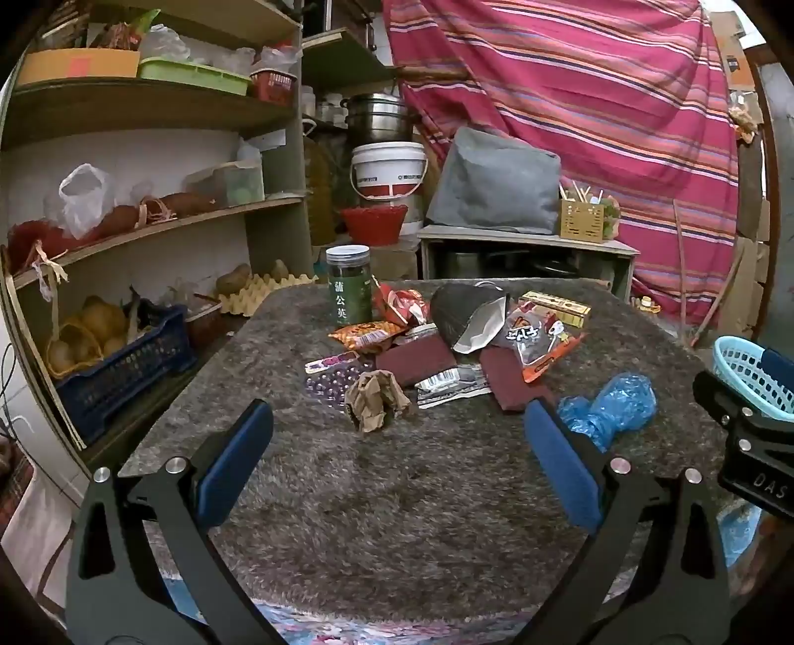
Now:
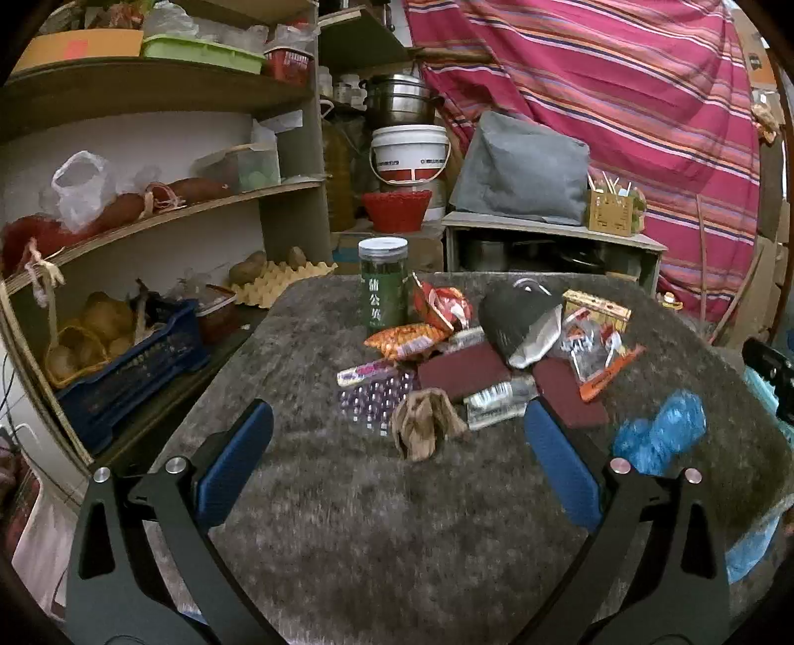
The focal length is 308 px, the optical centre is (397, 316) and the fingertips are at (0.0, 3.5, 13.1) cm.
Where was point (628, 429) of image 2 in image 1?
[566, 406]
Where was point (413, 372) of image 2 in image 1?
[372, 362]
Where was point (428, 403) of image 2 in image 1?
[375, 381]
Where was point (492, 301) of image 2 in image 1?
[440, 296]
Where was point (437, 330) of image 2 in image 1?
[394, 326]
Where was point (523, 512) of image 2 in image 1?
[461, 478]
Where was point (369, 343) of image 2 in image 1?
[332, 335]
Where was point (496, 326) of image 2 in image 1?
[443, 318]
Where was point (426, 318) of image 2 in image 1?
[385, 315]
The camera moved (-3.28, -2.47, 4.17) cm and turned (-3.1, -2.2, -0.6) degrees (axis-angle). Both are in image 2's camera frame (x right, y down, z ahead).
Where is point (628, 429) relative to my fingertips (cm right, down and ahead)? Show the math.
Match in image 1: (566, 406)
Lens distortion: too large to triangulate
Depth by eye ≈ 17.7 cm
Right of the camera ≈ 18.2 cm
Down from the camera ≈ 8.9 cm
Offset = (right, down, depth) − fingertips = (18.2, 8.9, 17.7) − (0.0, 3.5, 13.1) = (18.2, 5.4, 4.6) cm
Between the fingers? no
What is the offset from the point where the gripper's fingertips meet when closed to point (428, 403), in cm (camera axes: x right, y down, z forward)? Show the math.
Match in image 1: (375, 381)
Lens distortion: small
With the camera's turn undone = (375, 381) rotated by (3.1, 2.2, 0.6) degrees = (386, 363)
Disparity in x = 386 − 428 = -42 px
Pixels from centre = 386 − 397 = -11 px
Depth = (focal length × move right − pixels from centre × move ahead) / disparity = (308 × (-3.28) − (-11) × 4.17) / (-42) = (-1010.24 − (-45.87)) / (-42) = -964.37 / (-42) = 23.0 cm
Right of the camera ≈ 2.4 cm
Down from the camera ≈ 6.7 cm
Offset = (right, down, depth) − fingertips = (2.4, 6.7, 23.0) − (0.0, 3.5, 13.1) = (2.4, 3.2, 9.9) cm
Between the fingers? no
